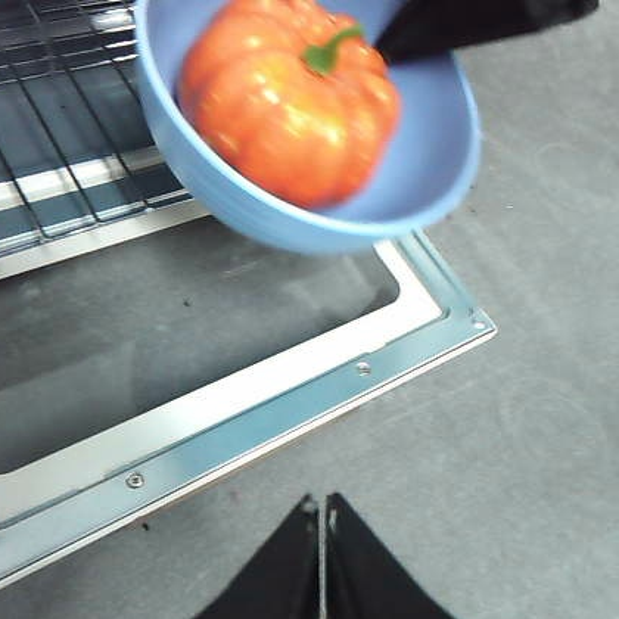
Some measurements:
Q1. How far does the arm still need to advance before the fingertips are even with the blue bowl at pixel [416, 176], in millimetres? No need to be exact. Spell it out.
A1. one hundred ninety-four millimetres

Q2. Give the lateral move that would center the gripper on the blue bowl at pixel [416, 176]. (in millimetres) No need to be exact. Spell it out.
A2. thirty-nine millimetres to the right

